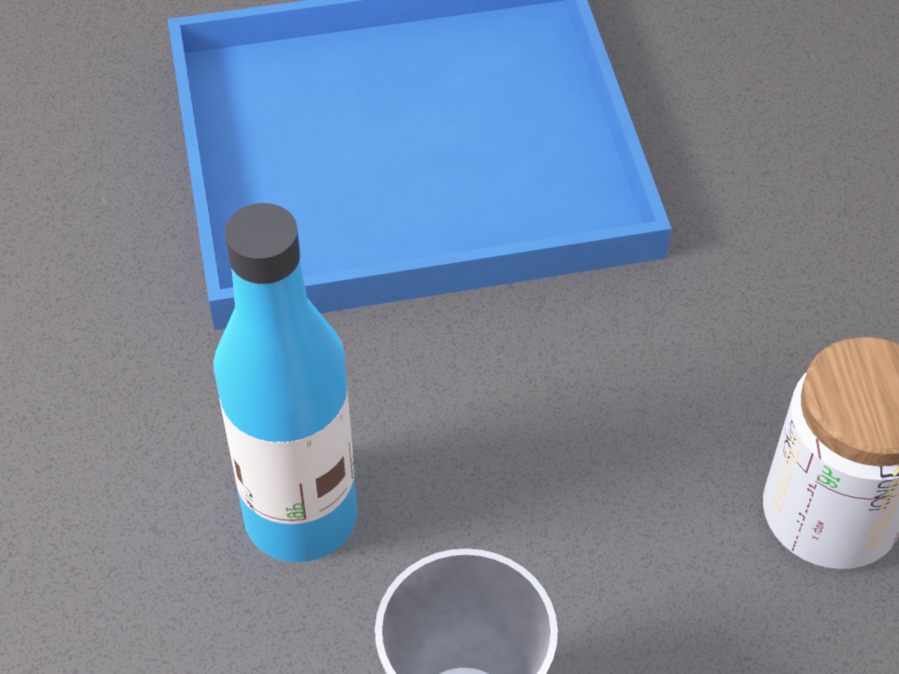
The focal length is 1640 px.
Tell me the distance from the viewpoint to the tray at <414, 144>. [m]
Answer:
1.015 metres
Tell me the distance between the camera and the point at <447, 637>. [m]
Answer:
0.785 metres
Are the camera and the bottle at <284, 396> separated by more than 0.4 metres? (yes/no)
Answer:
yes
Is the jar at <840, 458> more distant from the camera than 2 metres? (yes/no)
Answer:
no
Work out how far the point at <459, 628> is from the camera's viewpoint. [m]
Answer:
0.781 metres
